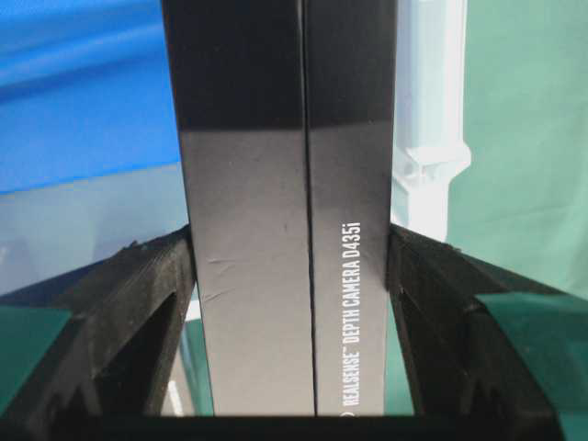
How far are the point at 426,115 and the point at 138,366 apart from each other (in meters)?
0.172

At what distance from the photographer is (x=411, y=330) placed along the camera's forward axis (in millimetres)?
140

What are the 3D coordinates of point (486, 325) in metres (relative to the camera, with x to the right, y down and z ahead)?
(0.033, 0.018, 0.095)

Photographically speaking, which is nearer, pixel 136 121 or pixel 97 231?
pixel 136 121

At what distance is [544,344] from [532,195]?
431mm

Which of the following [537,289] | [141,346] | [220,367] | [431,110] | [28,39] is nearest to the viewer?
[537,289]

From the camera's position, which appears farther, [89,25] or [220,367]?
[89,25]

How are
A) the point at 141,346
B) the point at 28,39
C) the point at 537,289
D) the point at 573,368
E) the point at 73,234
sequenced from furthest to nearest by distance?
the point at 73,234
the point at 28,39
the point at 141,346
the point at 537,289
the point at 573,368

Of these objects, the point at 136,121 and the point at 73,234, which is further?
the point at 73,234

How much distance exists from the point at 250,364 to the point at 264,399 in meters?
0.013

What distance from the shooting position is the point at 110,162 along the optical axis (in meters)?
0.375

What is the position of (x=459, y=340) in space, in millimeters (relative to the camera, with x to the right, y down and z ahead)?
(33, 23, 109)

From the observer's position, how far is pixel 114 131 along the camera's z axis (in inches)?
14.42

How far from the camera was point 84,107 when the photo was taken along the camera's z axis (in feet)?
1.170

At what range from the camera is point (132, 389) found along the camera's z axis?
0.129 m

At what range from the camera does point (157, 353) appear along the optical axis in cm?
13.8

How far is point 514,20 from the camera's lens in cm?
41.0

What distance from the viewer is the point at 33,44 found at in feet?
1.104

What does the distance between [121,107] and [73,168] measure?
5.3 centimetres

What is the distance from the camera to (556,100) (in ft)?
1.460

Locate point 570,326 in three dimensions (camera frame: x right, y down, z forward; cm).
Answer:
(4.5, 1.7, 9.1)

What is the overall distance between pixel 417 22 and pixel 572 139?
29.1 cm

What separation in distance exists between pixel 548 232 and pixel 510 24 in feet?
0.625
